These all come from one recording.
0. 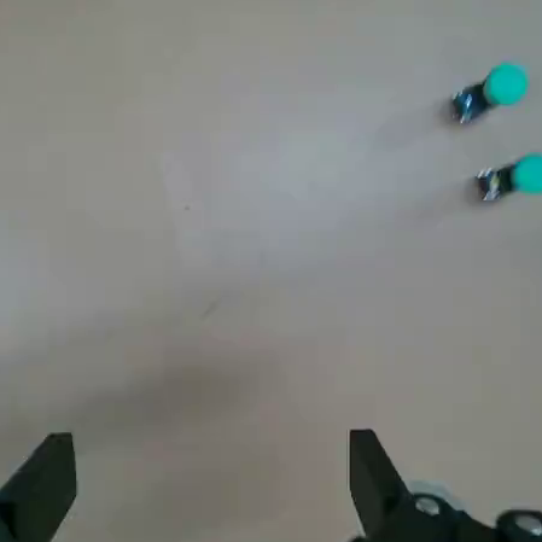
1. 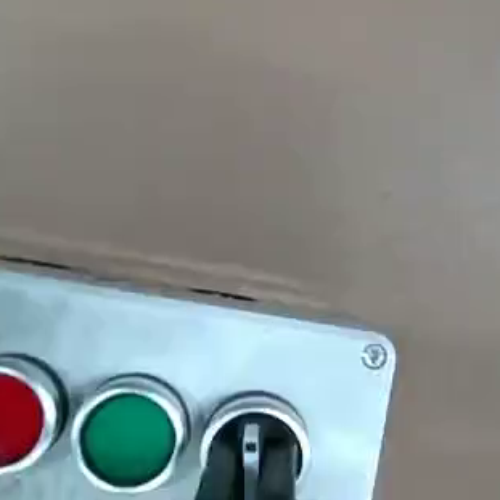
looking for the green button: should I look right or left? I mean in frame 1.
left

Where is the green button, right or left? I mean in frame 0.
right

